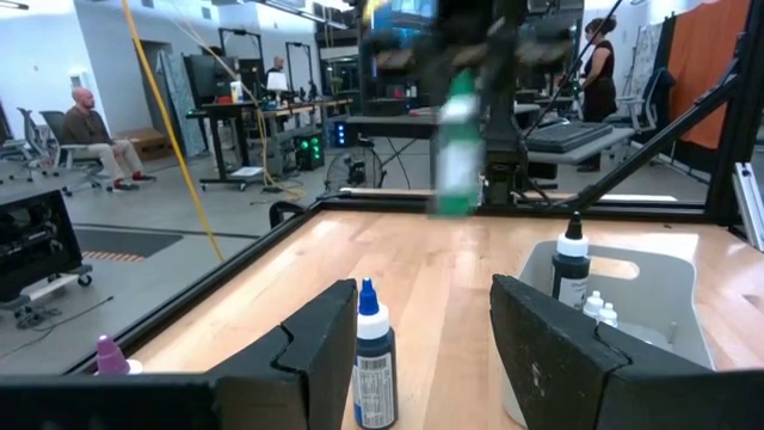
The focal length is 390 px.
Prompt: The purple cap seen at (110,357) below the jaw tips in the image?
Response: Yes.

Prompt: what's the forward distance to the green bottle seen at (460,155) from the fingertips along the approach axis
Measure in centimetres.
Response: 22.1 centimetres.

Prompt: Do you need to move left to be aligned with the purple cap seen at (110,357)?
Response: Yes.

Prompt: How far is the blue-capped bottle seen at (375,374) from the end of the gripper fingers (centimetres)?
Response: 19.4 centimetres.

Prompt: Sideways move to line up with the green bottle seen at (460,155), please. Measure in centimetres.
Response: Right 5.1 centimetres.

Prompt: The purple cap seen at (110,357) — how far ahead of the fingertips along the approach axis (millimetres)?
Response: 85 millimetres.

